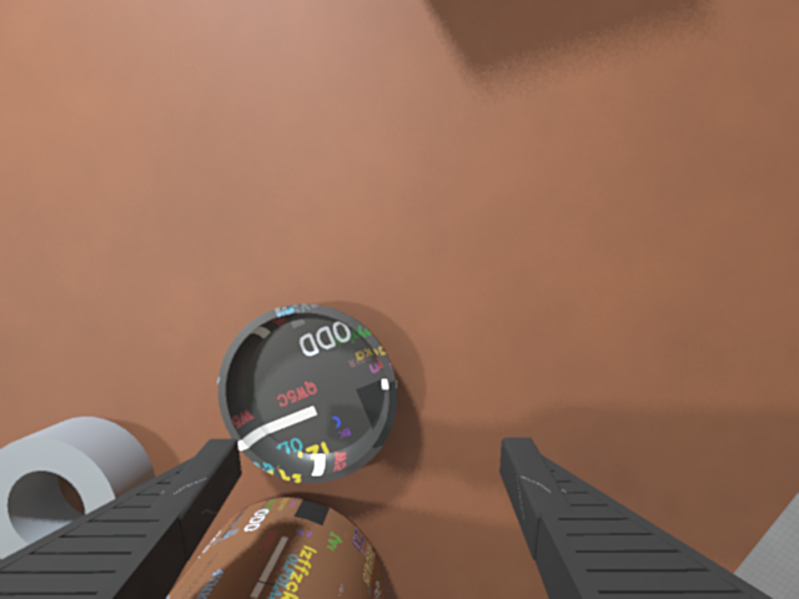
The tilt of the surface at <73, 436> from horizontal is 90°.
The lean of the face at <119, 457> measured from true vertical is 0°.
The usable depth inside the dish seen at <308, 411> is 0.9 cm.
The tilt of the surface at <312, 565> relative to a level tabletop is 90°.
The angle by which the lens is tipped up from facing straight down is 6°.
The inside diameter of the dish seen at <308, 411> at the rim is 6.2 cm.
